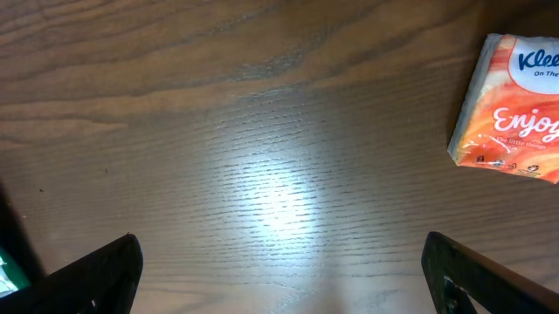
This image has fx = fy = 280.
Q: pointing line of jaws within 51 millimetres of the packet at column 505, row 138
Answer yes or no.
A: no
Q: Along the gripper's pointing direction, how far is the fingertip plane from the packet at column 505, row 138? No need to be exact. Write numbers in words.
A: sixty-five millimetres
